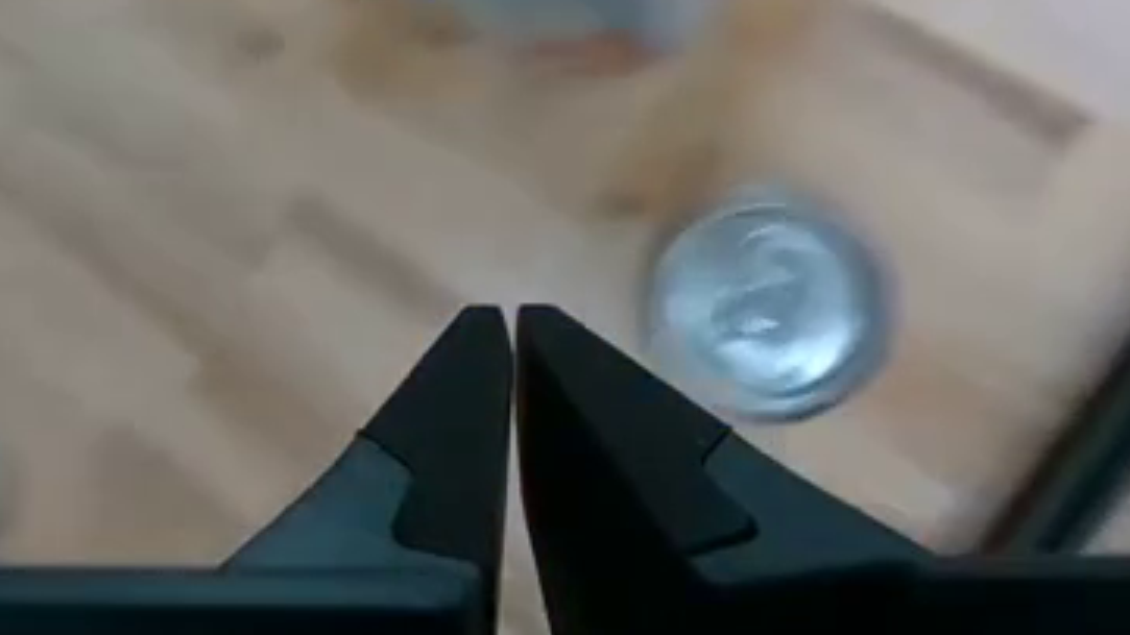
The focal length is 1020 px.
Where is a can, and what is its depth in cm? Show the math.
Position in the image: (771, 298)
Edge pixels: (664, 247), (878, 365)
Size in the image = sqrt((878 - 664)^2 + (365 - 247)^2) = 244 px
Actual size: about 5.9 cm
Depth = focal length * actual size / size in the image = 1020 * 5.9 / 244 = 24.7 cm
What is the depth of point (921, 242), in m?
0.355
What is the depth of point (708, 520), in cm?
6.2
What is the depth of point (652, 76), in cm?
38.5
